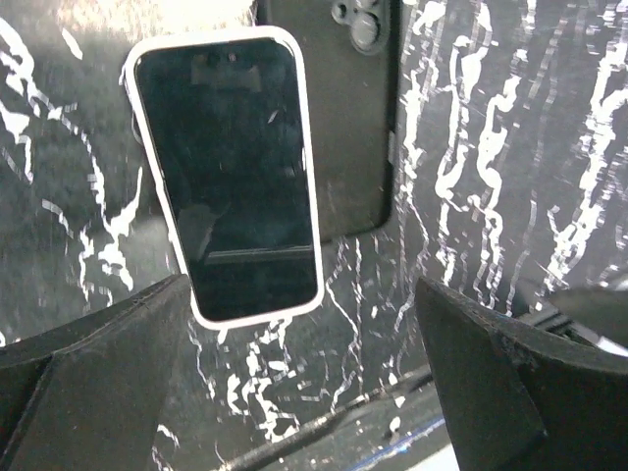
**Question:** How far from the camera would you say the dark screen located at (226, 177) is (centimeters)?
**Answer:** 18.6 cm

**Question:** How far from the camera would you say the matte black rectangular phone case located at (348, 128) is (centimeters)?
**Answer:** 21.9 cm

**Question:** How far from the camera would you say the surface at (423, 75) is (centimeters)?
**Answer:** 23.1 cm

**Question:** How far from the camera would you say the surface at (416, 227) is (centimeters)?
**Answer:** 27.9 cm

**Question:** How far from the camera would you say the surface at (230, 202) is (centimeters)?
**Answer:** 19.2 cm

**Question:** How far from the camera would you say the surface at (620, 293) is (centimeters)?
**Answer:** 19.5 cm

